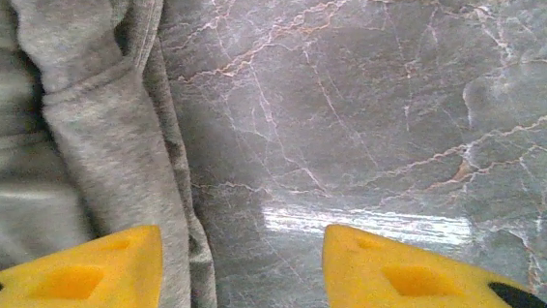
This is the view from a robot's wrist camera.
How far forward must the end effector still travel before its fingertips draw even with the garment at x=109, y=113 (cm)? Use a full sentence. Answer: The gripper's remaining advance to be level with the garment at x=109, y=113 is 5.4 cm.
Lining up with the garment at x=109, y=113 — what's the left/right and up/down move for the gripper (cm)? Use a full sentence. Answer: In the plane perpendicular to the gripper's axis, the tool must move to align with the garment at x=109, y=113 by 4.9 cm left and 0.7 cm up.
